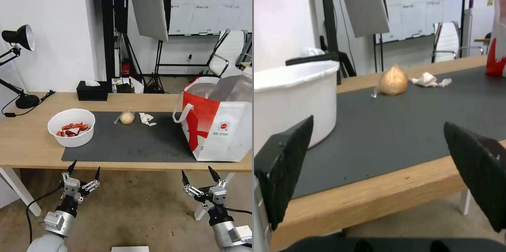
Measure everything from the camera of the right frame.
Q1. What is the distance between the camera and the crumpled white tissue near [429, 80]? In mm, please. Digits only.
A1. 516

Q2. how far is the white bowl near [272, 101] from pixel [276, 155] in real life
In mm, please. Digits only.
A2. 179

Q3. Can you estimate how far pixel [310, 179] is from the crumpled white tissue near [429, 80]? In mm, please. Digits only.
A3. 409

